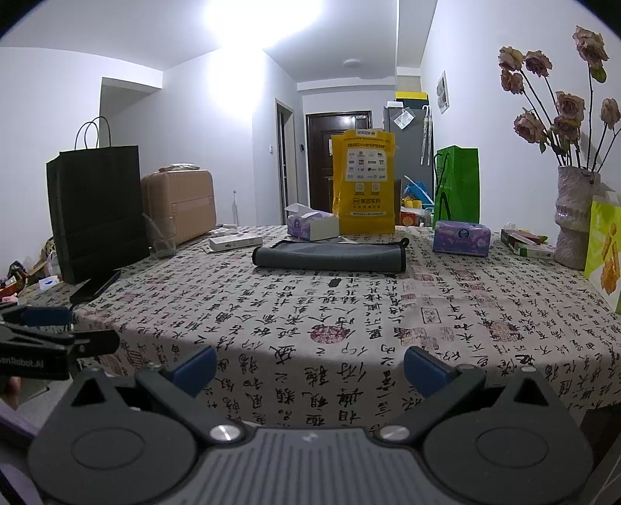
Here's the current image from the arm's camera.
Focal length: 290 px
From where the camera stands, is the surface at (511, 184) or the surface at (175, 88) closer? surface at (511, 184)
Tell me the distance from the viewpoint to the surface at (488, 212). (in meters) 1.37
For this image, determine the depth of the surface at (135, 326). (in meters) 0.34
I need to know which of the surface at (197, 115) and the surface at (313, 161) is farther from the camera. surface at (313, 161)
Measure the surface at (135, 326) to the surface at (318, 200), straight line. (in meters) 4.95
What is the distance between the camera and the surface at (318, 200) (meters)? 5.05
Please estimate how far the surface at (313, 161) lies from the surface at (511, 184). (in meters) 4.30
